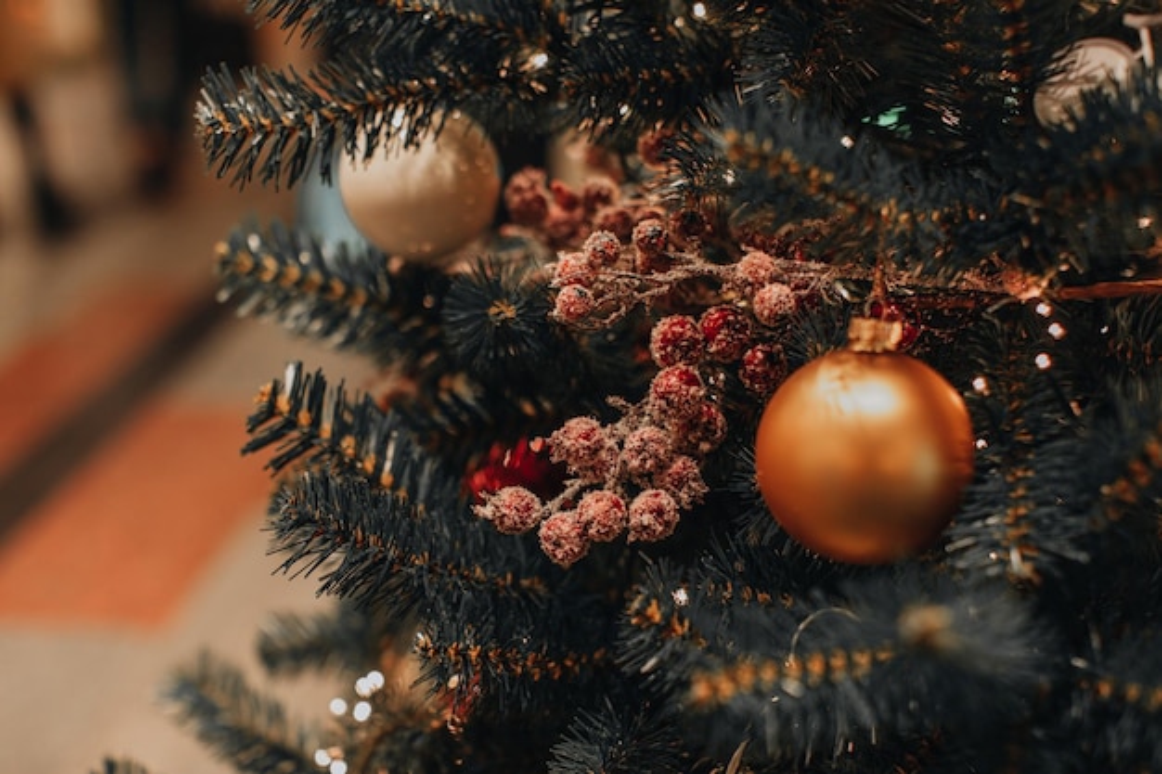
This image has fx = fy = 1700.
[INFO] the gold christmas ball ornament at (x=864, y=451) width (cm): 6.1
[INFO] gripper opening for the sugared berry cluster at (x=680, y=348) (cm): 7.3
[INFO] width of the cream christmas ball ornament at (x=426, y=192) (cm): 5.9
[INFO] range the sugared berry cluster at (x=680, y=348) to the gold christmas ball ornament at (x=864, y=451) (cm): 8.6
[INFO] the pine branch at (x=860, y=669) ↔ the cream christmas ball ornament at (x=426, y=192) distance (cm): 26.8
